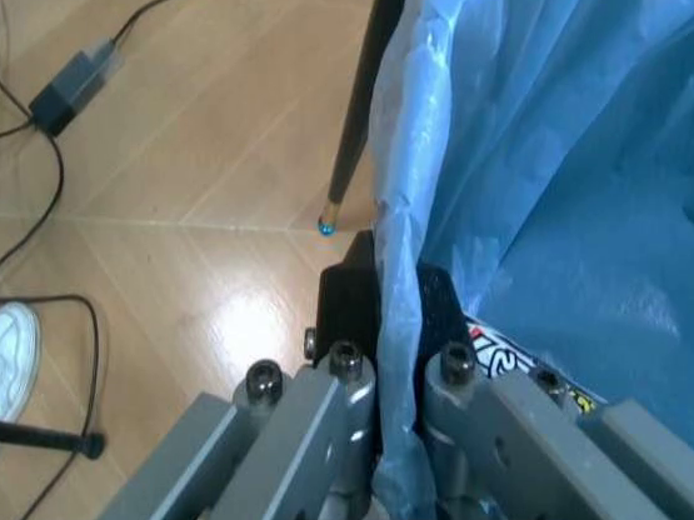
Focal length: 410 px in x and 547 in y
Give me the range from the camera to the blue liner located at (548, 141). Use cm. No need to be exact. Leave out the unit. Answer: 19
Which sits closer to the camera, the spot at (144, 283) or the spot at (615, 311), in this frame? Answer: spot at (615, 311)
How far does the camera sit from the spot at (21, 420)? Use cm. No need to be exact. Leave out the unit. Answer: 67
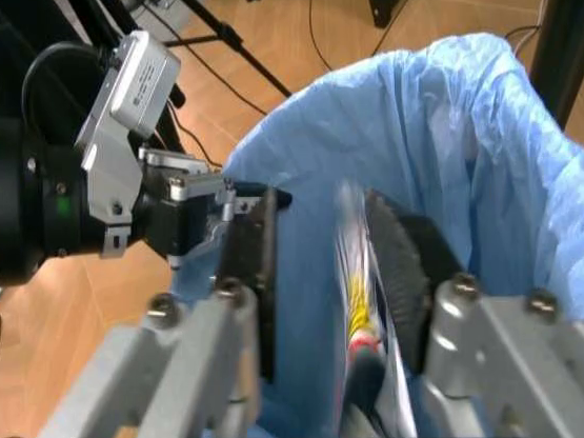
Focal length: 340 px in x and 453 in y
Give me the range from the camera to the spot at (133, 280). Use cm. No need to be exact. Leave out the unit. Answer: 146
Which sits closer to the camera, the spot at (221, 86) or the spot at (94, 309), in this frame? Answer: spot at (94, 309)
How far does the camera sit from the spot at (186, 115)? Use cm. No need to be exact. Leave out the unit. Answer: 175
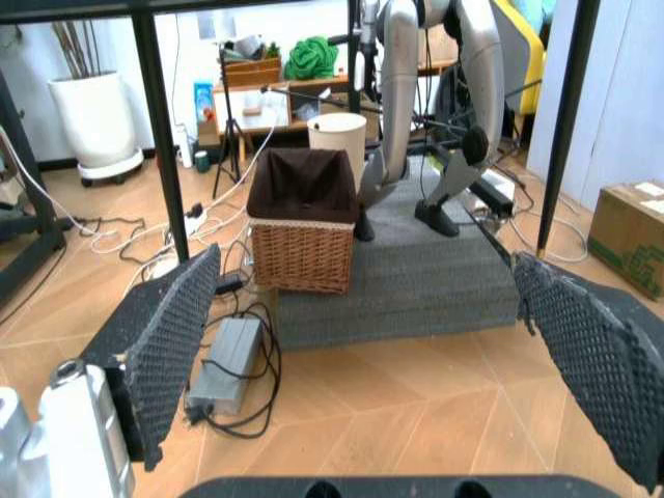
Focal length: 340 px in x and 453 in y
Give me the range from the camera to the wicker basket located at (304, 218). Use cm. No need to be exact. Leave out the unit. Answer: 94
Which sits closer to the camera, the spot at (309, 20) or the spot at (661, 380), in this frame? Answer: spot at (661, 380)
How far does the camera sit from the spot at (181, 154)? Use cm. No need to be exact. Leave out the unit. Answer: 239
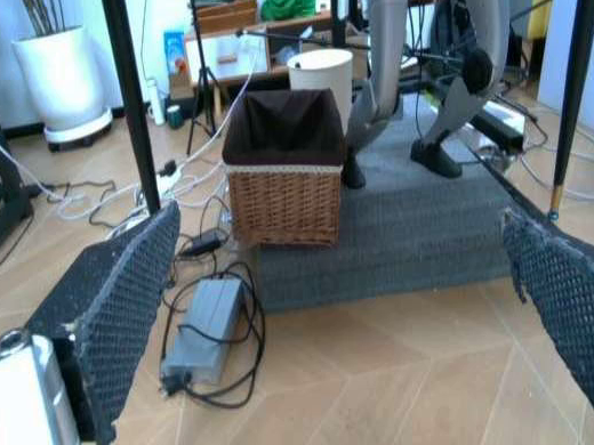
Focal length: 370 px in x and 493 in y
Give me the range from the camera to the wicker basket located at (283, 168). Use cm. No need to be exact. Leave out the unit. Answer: 93
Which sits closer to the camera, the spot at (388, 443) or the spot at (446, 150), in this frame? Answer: spot at (388, 443)
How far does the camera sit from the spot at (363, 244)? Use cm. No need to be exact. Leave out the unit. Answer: 102
